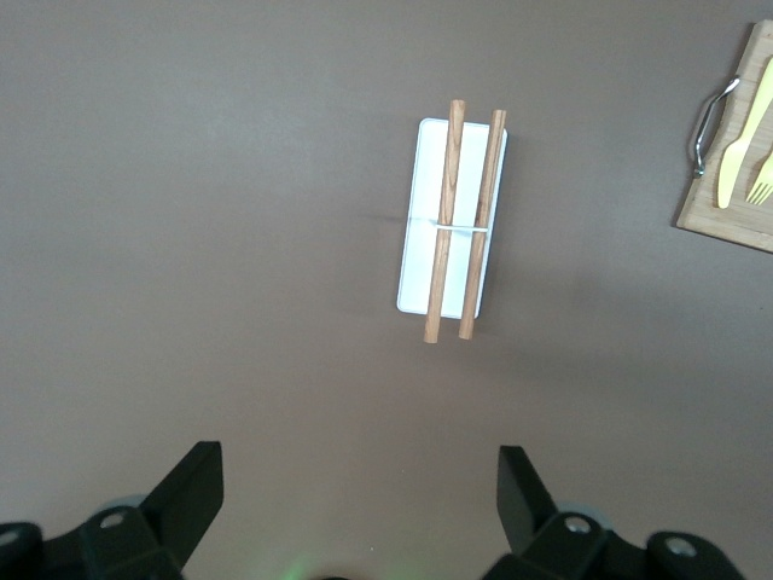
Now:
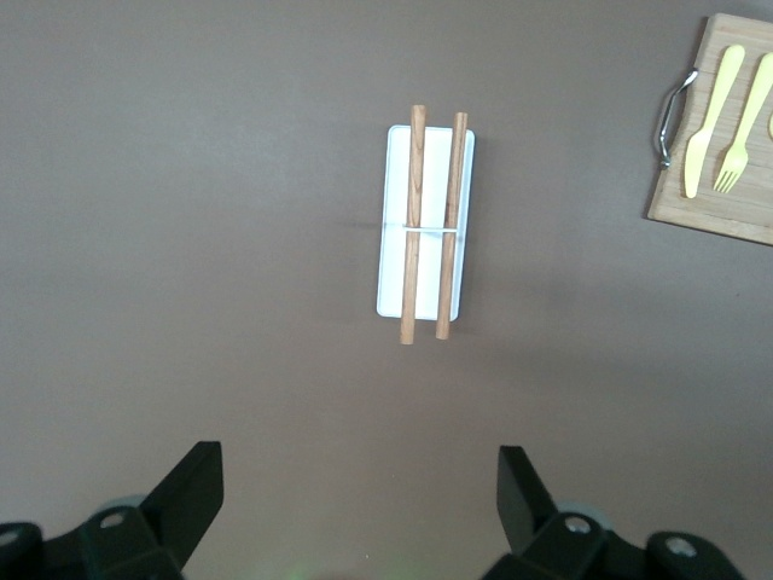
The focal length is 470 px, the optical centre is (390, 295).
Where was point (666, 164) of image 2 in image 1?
[699, 173]
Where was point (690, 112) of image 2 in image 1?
[728, 121]
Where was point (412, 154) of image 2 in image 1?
[448, 150]
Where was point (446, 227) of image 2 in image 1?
[477, 226]
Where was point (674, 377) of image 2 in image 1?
[691, 387]
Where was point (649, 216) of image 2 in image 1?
[678, 225]
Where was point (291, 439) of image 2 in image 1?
[303, 430]
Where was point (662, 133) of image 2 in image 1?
[698, 141]
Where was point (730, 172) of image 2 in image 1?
[765, 184]
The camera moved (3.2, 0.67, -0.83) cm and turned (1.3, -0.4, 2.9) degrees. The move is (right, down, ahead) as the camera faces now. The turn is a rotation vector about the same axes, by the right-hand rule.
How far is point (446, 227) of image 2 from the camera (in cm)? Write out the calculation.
In image 1: (477, 226)
Lens distortion: small
Without the rotation = (477, 226) rotated by (-1.3, 0.4, -2.9) degrees = (477, 232)
Disparity in x = 477 - 446 = 31 px
Pixels from centre = 477 - 390 = 87 px
Depth = (focal length * move right - pixels from centre * move ahead) / disparity = (470 * 3.2 - 87 * (-0.83)) / 31 = (1504 - (-72.21)) / 31 = 1576.21 / 31 = 50.8 cm
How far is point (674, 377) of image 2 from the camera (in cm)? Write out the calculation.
In image 1: (691, 387)
Lens distortion: small
Without the rotation = (691, 387) rotated by (-1.3, 0.4, -2.9) degrees = (702, 383)
Disparity in x = 702 - 674 = 28 px
Pixels from centre = 702 - 390 = 312 px
Depth = (focal length * move right - pixels from centre * move ahead) / disparity = (470 * 3.2 - 312 * (-0.83)) / 28 = (1504 - (-258.96)) / 28 = 1762.96 / 28 = 63.0 cm
